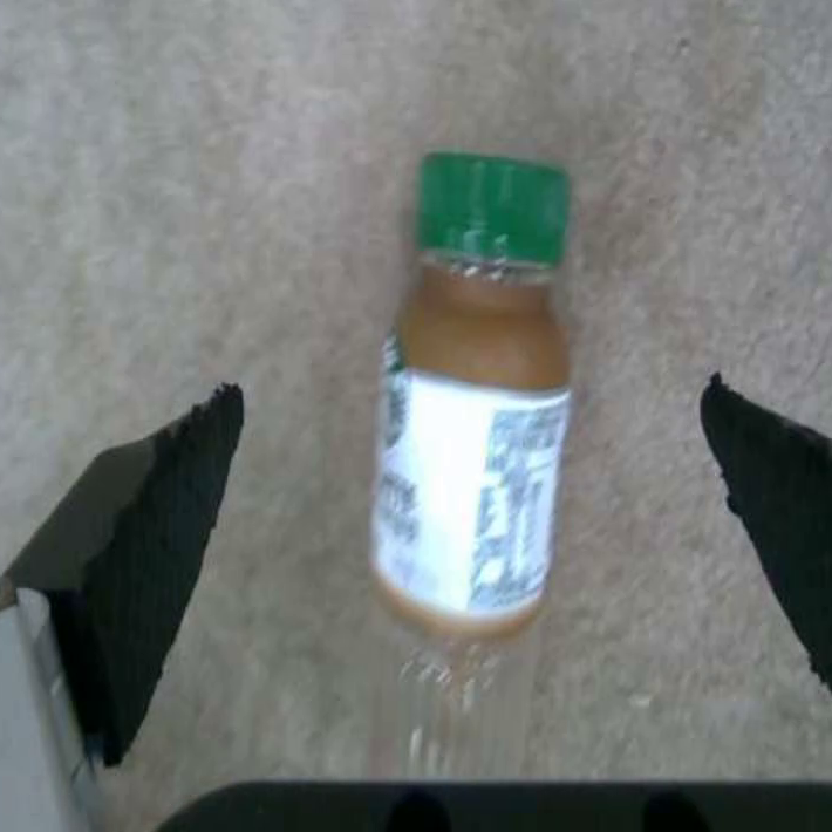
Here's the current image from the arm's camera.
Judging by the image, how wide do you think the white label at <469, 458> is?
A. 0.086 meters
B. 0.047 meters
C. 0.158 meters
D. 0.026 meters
B. 0.047 meters
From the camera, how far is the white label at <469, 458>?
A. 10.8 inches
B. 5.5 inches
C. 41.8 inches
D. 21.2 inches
B. 5.5 inches
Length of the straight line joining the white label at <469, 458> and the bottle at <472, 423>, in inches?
0.3 inches
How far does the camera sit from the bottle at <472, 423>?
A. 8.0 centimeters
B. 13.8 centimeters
B. 13.8 centimeters
